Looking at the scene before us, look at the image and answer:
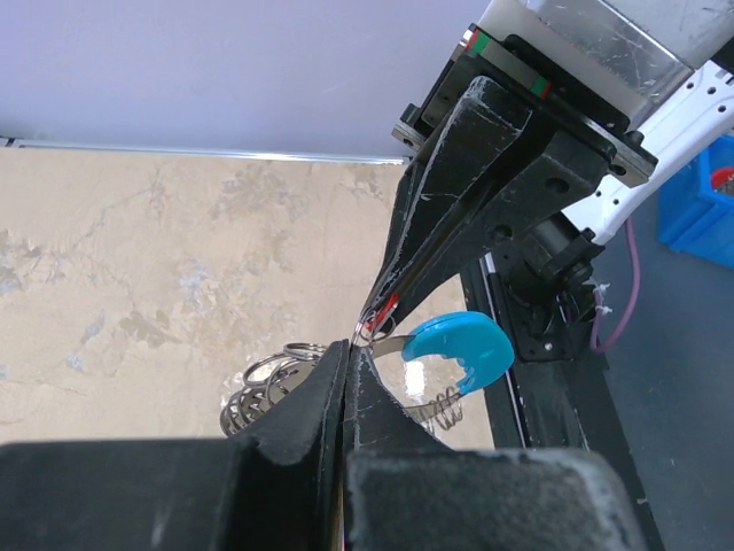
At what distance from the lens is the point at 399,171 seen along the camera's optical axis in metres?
0.699

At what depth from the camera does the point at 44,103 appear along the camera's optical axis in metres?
0.640

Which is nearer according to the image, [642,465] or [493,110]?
[493,110]

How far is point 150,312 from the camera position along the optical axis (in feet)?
1.700

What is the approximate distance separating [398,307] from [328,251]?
1.314 feet

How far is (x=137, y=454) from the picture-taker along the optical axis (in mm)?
33

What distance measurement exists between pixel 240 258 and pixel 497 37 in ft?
1.581

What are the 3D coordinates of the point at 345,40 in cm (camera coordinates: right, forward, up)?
(-3.8, 59.4, 31.8)

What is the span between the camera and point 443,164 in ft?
0.543

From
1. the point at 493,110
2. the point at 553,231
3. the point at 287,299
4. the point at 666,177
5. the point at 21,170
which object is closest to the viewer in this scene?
the point at 493,110

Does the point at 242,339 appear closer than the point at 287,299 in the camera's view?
Yes

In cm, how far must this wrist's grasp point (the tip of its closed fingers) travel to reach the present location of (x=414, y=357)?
3.8

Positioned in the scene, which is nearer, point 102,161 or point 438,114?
point 438,114

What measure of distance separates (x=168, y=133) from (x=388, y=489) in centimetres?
77.7

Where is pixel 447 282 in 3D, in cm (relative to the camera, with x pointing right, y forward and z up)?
(9.8, 59.6, -0.5)

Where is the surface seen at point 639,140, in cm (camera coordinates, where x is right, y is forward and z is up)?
(9.2, 15.4, 4.8)

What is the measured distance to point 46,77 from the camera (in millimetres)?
610

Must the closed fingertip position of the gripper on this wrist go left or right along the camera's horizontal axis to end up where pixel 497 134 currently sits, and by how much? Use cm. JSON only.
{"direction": "right", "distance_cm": 4.8}

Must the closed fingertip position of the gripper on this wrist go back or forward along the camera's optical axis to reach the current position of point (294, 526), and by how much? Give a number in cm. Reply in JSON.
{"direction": "back", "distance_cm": 9.4}

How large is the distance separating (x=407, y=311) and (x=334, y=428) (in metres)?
0.129

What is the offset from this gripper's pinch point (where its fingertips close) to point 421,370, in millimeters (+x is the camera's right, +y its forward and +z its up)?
(28, 43, -14)

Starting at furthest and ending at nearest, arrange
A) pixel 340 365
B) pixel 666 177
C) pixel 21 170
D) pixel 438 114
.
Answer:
1. pixel 21 170
2. pixel 666 177
3. pixel 438 114
4. pixel 340 365

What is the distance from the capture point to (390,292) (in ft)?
0.669

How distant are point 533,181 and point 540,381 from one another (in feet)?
1.411

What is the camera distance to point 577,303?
0.583 m

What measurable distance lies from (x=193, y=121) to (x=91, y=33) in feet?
0.523

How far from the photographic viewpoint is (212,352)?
19.73 inches
